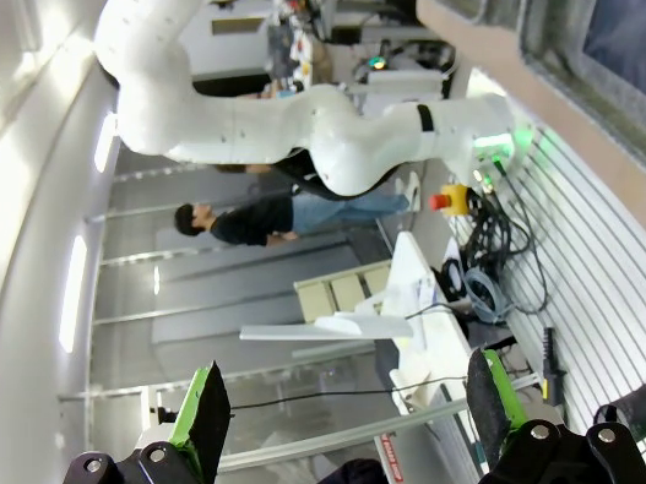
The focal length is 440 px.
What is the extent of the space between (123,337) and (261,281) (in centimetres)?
120.9

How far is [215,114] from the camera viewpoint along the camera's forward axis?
2.144ft

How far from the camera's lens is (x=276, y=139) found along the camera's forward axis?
719mm

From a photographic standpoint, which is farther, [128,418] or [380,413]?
[380,413]

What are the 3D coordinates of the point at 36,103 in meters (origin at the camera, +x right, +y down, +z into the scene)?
(-1.915, -0.939, 2.482)

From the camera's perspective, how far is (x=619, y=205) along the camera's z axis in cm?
56.6

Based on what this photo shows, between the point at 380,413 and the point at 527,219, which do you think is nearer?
the point at 527,219

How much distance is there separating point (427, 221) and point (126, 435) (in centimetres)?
234.5

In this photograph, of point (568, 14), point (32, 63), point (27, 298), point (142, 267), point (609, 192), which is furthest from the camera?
point (142, 267)

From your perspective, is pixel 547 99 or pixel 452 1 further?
pixel 452 1

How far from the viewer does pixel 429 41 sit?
240.7 cm

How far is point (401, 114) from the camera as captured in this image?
2.525 ft

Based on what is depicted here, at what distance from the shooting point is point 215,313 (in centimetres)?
334.6

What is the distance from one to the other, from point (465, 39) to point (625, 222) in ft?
1.277

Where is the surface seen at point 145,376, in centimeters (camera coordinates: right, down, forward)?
(-124.2, 93.0, 287.3)

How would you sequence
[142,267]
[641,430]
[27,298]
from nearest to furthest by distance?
1. [641,430]
2. [27,298]
3. [142,267]

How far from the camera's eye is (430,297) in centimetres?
102.4

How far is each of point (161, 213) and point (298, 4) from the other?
2378 mm

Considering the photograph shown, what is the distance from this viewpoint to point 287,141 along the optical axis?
0.732 m

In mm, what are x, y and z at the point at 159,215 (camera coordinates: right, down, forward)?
(-1482, -251, 3911)

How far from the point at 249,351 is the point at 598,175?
2.975m

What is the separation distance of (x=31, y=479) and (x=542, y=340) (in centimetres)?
230.3

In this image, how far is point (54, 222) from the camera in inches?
105.46
